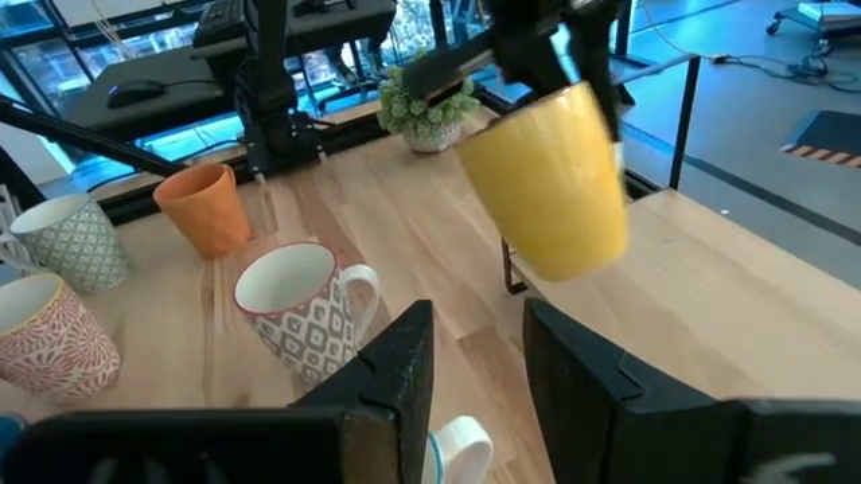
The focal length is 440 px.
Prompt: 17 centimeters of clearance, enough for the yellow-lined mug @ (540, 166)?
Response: yes

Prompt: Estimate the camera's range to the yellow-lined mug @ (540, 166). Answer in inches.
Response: Somewhere near 9.3 inches.

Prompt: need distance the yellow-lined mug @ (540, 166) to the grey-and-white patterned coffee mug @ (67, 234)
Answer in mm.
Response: Just about 544 millimeters.

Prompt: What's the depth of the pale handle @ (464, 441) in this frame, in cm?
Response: Estimated at 23.1 centimeters.

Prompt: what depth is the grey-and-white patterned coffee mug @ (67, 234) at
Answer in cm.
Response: The grey-and-white patterned coffee mug @ (67, 234) sits about 49.2 centimeters away.

